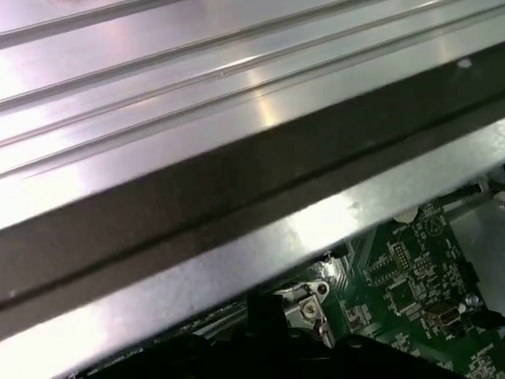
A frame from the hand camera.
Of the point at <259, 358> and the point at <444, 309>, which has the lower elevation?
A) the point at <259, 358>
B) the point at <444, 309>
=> B
